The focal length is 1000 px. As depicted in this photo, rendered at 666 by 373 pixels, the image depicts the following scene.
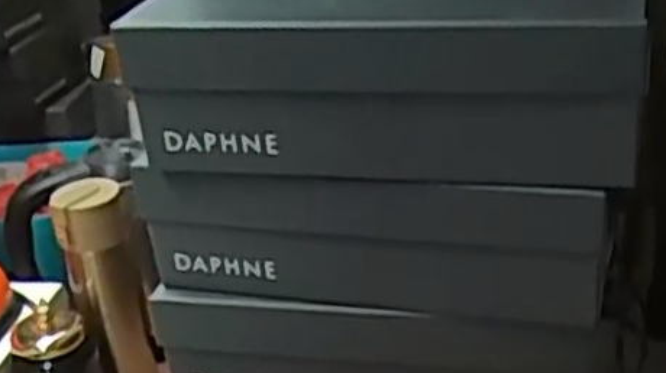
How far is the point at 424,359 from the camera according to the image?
0.64 metres

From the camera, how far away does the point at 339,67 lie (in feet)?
1.79

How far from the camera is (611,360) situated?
3.610 ft

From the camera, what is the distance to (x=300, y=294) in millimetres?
647

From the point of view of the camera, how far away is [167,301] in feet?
2.21

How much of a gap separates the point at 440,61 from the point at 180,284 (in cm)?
25.3

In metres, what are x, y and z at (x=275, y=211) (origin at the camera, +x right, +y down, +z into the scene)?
(-0.035, 0.016, 0.620)

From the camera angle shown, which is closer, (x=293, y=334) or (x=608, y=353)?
(x=293, y=334)

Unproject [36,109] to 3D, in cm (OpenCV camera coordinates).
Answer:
(-35.8, -9.3, 123.3)

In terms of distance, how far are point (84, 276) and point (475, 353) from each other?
47.6 cm

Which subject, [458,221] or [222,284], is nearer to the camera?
[458,221]

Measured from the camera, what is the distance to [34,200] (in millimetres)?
1008

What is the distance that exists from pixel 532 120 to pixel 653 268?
0.58 meters

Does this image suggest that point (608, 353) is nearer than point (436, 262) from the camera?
No

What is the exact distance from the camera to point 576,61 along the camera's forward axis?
507mm

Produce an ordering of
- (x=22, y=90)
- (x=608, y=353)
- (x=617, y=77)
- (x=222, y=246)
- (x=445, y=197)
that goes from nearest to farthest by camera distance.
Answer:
(x=617, y=77)
(x=445, y=197)
(x=222, y=246)
(x=608, y=353)
(x=22, y=90)

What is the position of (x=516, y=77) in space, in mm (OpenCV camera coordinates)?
(95, -57, 518)

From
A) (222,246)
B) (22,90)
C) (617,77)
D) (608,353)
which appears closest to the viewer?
(617,77)

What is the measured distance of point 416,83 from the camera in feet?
1.74

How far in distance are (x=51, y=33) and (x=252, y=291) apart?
716 millimetres

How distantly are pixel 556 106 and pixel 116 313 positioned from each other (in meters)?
0.58

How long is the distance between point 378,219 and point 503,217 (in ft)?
0.25

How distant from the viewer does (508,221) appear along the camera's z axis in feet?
1.88
